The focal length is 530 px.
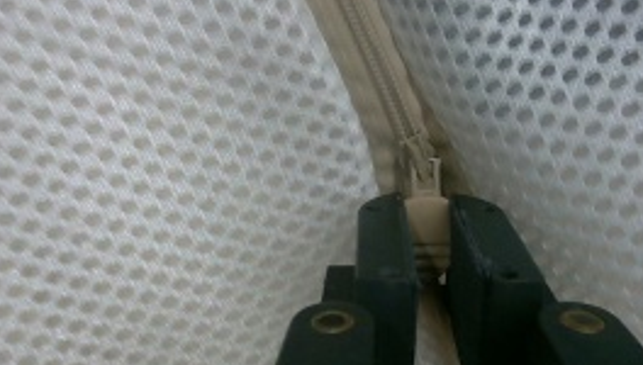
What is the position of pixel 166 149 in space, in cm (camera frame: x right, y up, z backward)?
(-2.8, 0.6, -10.1)

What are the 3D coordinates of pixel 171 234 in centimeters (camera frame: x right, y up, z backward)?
(-3.0, -1.1, -11.1)

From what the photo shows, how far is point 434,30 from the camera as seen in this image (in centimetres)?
9.9

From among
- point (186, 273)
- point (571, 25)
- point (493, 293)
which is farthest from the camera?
point (186, 273)

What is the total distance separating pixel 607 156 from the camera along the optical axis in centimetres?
8.9

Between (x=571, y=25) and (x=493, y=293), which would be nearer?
(x=493, y=293)

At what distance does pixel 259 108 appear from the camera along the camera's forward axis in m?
0.100

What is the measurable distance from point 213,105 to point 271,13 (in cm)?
2.0

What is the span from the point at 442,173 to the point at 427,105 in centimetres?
1.4

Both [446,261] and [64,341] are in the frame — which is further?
[64,341]

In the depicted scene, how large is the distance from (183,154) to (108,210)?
26mm

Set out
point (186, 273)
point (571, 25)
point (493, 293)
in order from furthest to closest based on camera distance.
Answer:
point (186, 273) → point (571, 25) → point (493, 293)

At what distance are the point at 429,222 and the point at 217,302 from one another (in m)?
0.053

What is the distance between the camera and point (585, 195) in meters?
0.092

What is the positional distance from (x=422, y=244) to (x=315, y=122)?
3.0cm

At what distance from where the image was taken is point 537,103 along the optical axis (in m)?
0.094

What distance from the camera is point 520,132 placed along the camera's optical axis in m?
0.095

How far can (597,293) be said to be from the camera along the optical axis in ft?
0.319

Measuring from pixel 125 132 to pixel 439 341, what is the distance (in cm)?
6.9

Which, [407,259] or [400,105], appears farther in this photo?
[400,105]

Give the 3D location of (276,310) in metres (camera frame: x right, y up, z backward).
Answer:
(-0.009, -0.025, -0.105)

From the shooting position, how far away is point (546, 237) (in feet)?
0.323

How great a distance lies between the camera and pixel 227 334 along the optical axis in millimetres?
111
